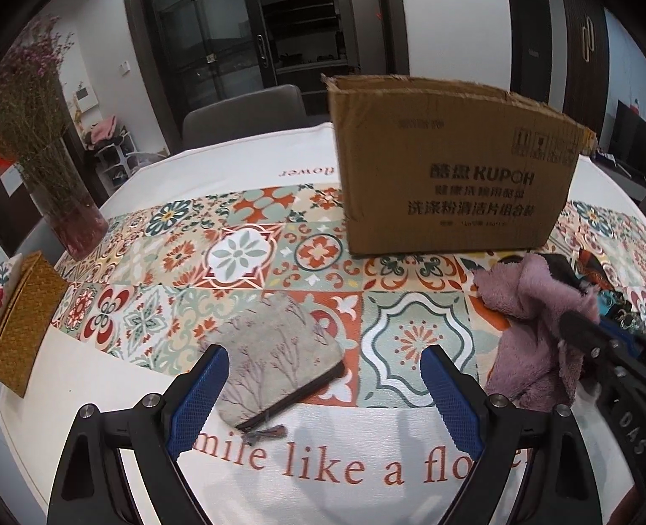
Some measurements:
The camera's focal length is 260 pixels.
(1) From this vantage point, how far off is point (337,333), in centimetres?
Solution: 19.9 centimetres
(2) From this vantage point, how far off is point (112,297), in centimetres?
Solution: 27.0 centimetres
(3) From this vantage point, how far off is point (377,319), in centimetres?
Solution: 20.3 centimetres
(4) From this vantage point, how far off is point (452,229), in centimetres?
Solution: 21.3 centimetres
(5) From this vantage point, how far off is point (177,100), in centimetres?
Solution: 130.8 centimetres
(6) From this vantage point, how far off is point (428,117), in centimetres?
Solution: 14.6 centimetres
